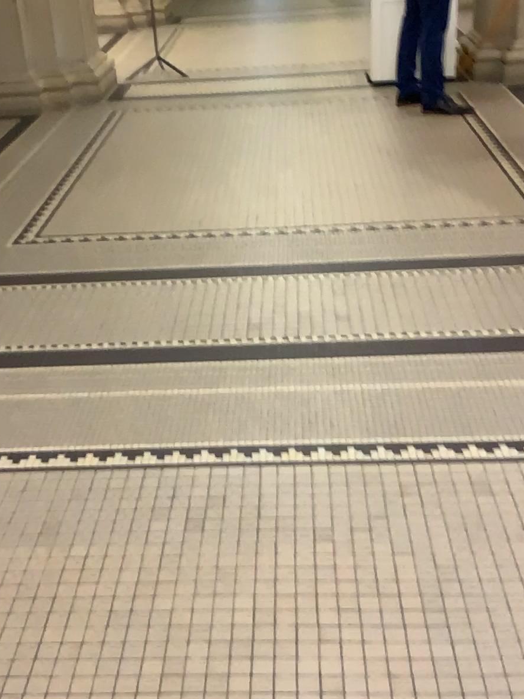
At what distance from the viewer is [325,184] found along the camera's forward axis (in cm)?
443

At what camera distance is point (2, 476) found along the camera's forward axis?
2.50 m

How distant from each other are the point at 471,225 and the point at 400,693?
2431 mm

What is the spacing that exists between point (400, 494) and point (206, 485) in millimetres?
481

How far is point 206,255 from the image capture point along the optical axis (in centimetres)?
376

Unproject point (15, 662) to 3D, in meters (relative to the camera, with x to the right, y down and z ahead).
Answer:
(-0.49, 0.62, 1.94)

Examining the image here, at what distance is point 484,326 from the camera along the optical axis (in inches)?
123

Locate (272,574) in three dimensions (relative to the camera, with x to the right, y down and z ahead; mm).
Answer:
(21, 493, 2139)

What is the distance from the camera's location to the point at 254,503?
2.35m

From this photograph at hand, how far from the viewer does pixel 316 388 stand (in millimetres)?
2818

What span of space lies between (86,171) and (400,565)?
3.18 metres

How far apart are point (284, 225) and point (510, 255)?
0.95 meters

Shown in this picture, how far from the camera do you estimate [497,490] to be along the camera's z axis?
233 centimetres

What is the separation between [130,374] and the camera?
2.94 m

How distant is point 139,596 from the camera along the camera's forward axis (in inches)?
82.2

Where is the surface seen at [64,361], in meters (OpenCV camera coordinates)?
(-0.64, 0.04, 3.05)
